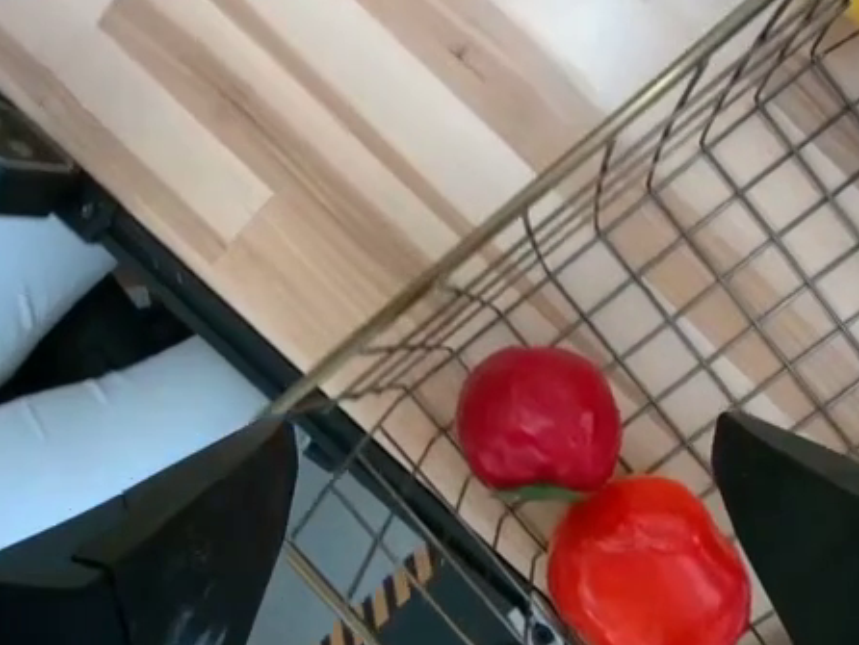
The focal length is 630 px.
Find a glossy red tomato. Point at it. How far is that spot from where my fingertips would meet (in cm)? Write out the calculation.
Where the fingertips would meet: pixel (510, 442), depth: about 10.9 cm
Glossy red tomato: pixel (648, 582), depth: about 23.3 cm
Forward = object depth - fingertip depth = 23.3 - 10.9 = 12.4 cm
Right of the fingertips: about 6.4 cm
Down from the fingertips: about 7.3 cm
Total distance = sqrt(forward^2 + right^2 + down^2) = sqrt(12.4^2 + 6.4^2 + 7.3^2) = 15.7 cm
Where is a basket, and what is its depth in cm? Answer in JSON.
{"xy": [777, 245], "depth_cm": 27.1}
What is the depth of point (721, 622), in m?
0.233
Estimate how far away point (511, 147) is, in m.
0.275
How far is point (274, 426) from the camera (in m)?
0.099
